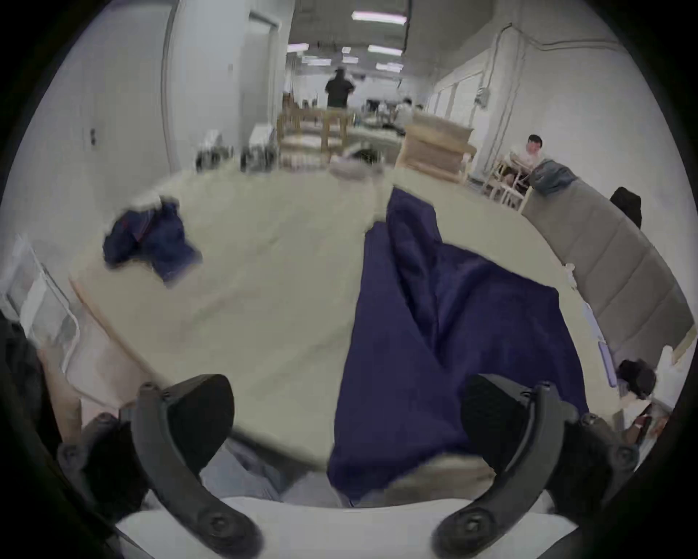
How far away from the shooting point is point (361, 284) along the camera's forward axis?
13.98 inches

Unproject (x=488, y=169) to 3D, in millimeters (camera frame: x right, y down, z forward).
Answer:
(2424, -1930, 2732)

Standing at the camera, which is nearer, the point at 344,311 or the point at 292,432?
the point at 292,432

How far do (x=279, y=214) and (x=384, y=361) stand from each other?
1.390 ft

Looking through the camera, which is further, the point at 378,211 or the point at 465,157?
the point at 465,157

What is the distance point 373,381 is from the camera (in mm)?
241

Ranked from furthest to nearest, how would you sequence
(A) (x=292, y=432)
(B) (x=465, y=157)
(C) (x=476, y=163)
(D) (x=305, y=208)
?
(C) (x=476, y=163)
(B) (x=465, y=157)
(D) (x=305, y=208)
(A) (x=292, y=432)

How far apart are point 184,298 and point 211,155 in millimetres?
920

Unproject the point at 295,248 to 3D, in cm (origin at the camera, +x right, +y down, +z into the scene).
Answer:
(-10.8, -6.5, 40.5)

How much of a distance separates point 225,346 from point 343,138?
5.309ft

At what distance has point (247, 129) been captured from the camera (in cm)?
221.6

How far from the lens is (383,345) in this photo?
27.5 centimetres

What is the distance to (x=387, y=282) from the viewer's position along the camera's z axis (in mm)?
354

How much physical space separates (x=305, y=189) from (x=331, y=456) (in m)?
0.666

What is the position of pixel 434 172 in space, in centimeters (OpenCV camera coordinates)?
(60.4, -76.0, 125.7)

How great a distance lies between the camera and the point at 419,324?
0.307m

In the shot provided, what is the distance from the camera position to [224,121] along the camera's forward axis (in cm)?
169.4

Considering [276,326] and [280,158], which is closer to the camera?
[276,326]

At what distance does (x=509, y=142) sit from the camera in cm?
225.5

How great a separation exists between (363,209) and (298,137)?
148.2 centimetres

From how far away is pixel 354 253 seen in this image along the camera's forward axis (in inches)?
16.28

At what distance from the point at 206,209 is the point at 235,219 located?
0.145 meters

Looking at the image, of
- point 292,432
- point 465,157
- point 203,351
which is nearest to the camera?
point 292,432
